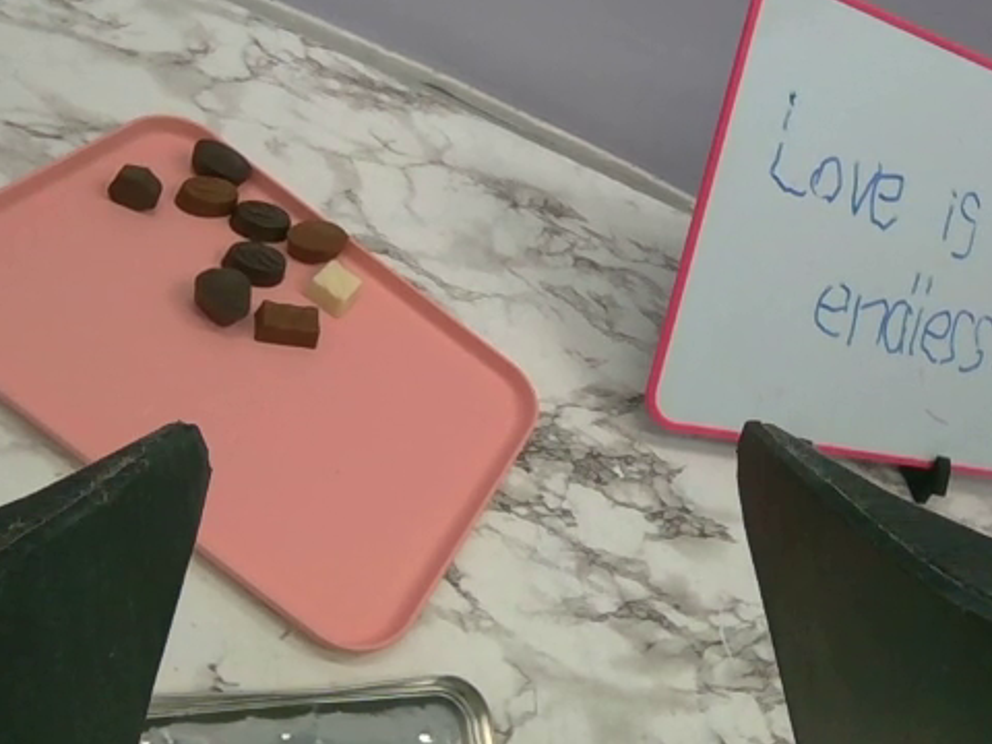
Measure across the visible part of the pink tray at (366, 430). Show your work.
Actual size ≈ 31.0 cm
Opposite edges: (3, 188), (463, 539)
Size in pixels = √((463 - 3)² + (539 - 188)²) = 579 px
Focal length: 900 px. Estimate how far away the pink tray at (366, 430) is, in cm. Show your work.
Distance from the camera = focal length × actual size / size in pixels = 900 × 31.0 / 579 = 48.2 cm
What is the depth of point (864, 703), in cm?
9.8
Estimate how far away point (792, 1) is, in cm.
55.7
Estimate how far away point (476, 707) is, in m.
0.428
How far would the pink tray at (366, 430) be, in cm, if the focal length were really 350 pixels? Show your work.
Distance from the camera = focal length × actual size / size in pixels = 350 × 31.0 / 579 = 18.7 cm
